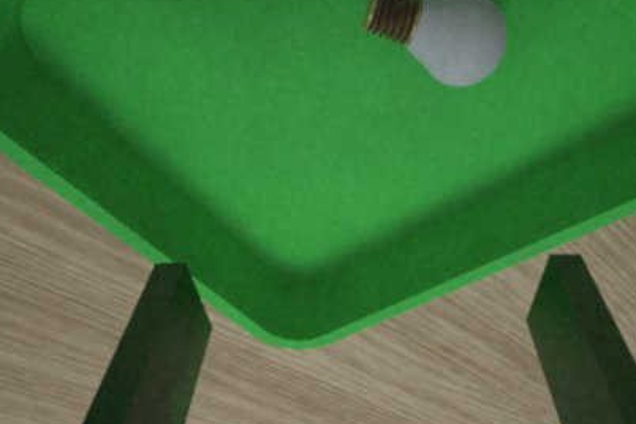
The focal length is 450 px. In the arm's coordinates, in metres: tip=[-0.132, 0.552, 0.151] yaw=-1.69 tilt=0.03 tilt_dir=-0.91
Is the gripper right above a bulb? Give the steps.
Bulb: pixel (442, 32)
Where the gripper would land: (358, 112)
Error right in the image ≈ 0.024 m
Error up in the image ≈ 0.034 m
Image right, in the arm's axes = (cos(yaw), sin(yaw)) = (cos(-1.69), sin(-1.69)) = (-0.119, -0.993)
Image up, in the arm's axes = (-sin(yaw), cos(yaw)) = (0.993, -0.119)
Move = error right · image right + error up · image up = 0.024 · (-0.119, -0.993) + 0.034 · (0.993, -0.119) = (0.031, -0.028) m
Target = tip + move = (-0.132, 0.552) + (0.031, -0.028) = (-0.101, 0.524) m
Length of the move = √(0.031² + (-0.028)²) = 0.042 m
Lined up (within 0.02 m)? 0.042 ≥ 0.02, so no
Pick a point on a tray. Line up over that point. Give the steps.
Tray: pixel (337, 124)
Where the gripper would land: (358, 112)
Error right in the image ≈ -0.008 m
Error up in the image ≈ -0.004 m
Image right, in the arm's axes = (cos(yaw), sin(yaw)) = (cos(-1.69), sin(-1.69)) = (-0.119, -0.993)
Image up, in the arm's axes = (-sin(yaw), cos(yaw)) = (0.993, -0.119)
Move = error right · image right + error up · image up = -0.008 · (-0.119, -0.993) + (-0.004) · (0.993, -0.119) = (-0.003, 0.008) m
Target = tip + move = (-0.132, 0.552) + (-0.003, 0.008) = (-0.135, 0.560) m
Length of the move = √((-0.003)² + 0.008²) = 0.009 m
Already lined up (within 0.02 m)? 0.009 < 0.02, so yes
